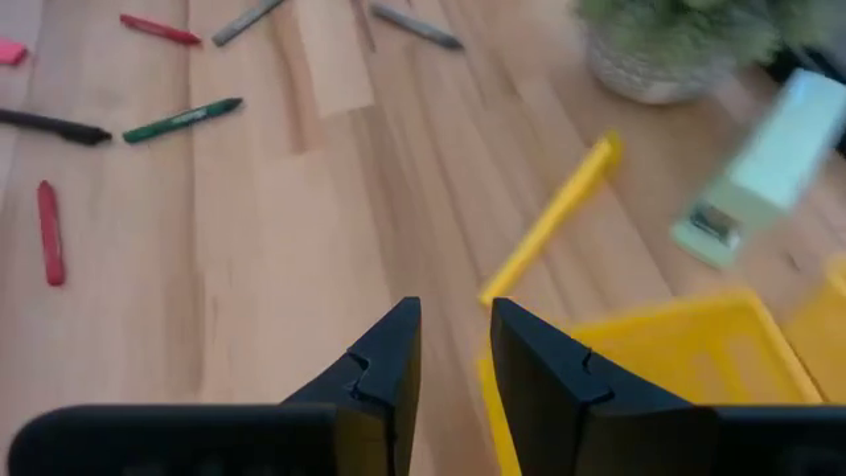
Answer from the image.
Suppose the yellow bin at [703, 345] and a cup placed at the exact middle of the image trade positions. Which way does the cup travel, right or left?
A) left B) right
B

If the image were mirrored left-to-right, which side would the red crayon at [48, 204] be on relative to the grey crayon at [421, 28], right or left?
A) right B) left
A

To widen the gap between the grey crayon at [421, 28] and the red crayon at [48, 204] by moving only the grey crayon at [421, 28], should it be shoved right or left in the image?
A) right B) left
A

